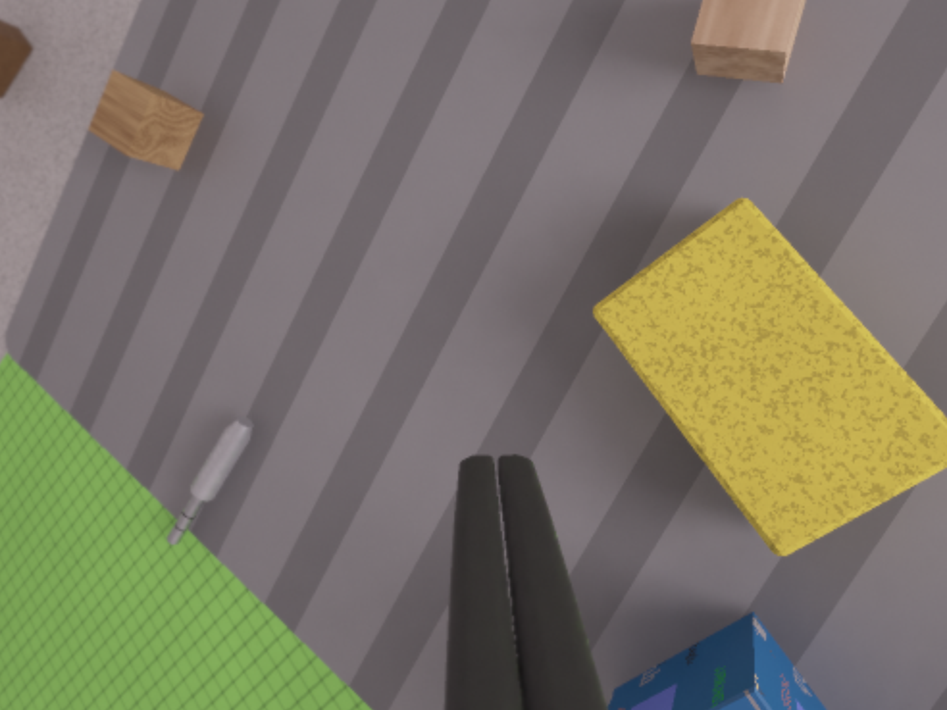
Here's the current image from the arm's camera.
distance, fingertips to the plug at pixel [212, 474] (cm): 19.9
distance, fingertips to the cube at pixel [749, 18] (cm): 15.4
distance, fingertips to the cube at pixel [145, 122] (cm): 24.6
distance, fingertips to the spot at [909, 453] (cm): 11.7
distance, fingertips to the sponge at pixel [776, 380] (cm): 9.9
